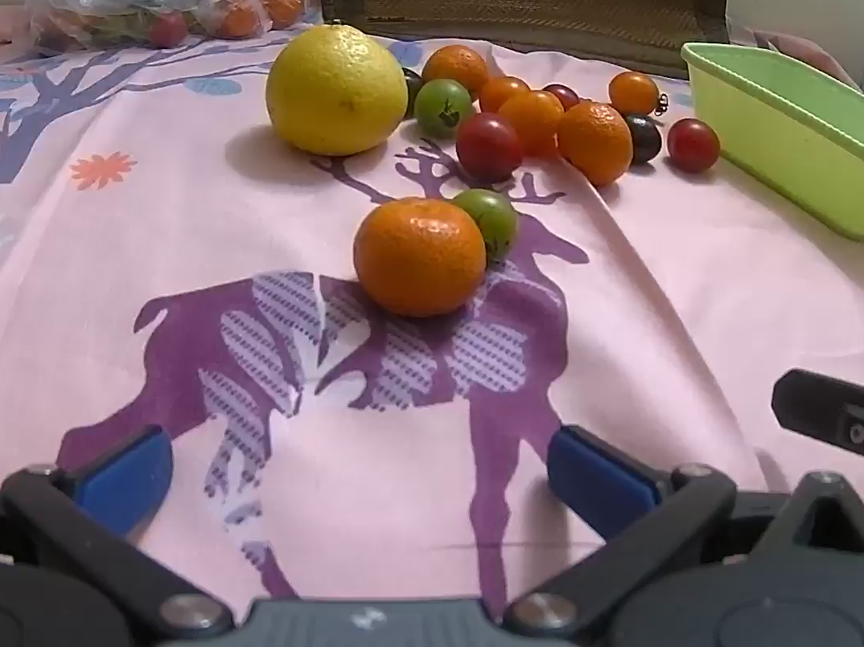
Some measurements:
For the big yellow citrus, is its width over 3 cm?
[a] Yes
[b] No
[a]
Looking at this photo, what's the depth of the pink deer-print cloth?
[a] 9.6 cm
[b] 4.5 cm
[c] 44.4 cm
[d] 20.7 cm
[d]
